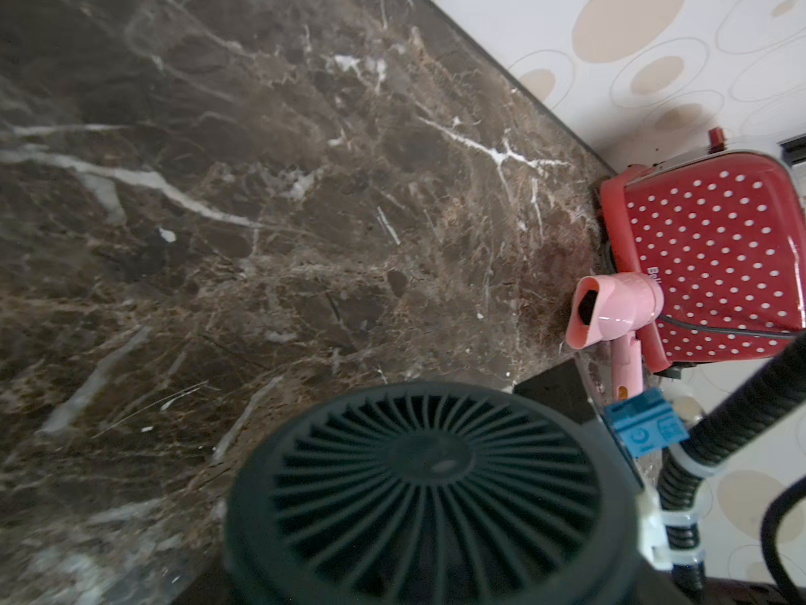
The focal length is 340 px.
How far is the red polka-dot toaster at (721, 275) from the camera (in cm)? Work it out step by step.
True span ~ 25.3 cm
Edge pixels: (686, 156), (747, 359)
Span in pixels = sqrt((747 - 686)**2 + (359 - 156)**2) = 212 px
Depth = focal length * true span / span in pixels = 340 * 25.3 / 212 = 40.6 cm
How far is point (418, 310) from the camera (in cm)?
23.3
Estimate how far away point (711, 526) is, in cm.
61.4
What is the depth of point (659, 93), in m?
0.456
